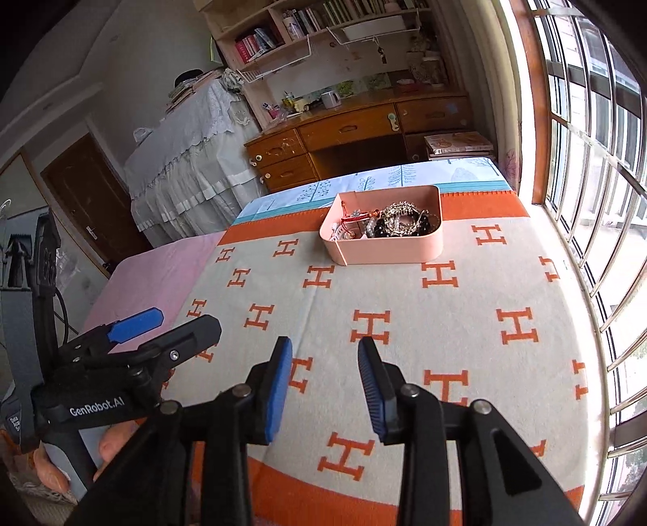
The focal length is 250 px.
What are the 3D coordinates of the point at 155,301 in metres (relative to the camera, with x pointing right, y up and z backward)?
(-0.672, -0.091, -0.819)

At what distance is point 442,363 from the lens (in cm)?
22.3

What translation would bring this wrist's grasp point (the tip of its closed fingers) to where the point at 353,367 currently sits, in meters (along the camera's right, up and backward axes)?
(0.031, -0.061, -0.132)

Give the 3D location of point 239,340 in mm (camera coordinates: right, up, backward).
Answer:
(-127, -93, -350)

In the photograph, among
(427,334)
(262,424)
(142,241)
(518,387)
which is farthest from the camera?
(142,241)

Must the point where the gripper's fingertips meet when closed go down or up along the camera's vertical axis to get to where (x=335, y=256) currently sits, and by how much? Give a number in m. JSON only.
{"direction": "up", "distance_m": 0.070}

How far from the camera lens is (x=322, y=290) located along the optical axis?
35.5cm

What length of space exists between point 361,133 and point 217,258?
91.3cm

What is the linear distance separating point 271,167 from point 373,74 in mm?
905

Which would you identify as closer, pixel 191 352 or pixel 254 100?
pixel 191 352

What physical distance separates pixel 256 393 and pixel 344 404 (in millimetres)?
189

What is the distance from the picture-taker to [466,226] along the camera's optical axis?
328mm

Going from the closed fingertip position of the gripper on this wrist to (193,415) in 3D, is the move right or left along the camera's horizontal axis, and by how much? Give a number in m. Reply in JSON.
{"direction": "left", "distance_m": 0.043}

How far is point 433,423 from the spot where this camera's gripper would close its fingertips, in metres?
0.075

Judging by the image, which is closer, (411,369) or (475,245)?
(411,369)

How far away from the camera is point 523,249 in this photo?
0.853 feet

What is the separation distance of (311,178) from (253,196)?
1.347 feet

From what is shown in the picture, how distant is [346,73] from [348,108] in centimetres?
56.2

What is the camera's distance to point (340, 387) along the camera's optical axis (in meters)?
0.250

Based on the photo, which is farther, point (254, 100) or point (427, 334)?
point (254, 100)

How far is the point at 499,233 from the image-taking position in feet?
0.964

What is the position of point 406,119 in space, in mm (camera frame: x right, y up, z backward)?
(371, 718, -907)

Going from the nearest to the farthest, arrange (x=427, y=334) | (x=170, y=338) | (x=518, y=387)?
(x=170, y=338)
(x=518, y=387)
(x=427, y=334)

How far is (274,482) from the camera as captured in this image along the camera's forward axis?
0.195 m

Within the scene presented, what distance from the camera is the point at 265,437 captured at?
61 millimetres

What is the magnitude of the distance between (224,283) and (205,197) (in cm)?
122.9

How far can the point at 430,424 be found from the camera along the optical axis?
6.1 centimetres
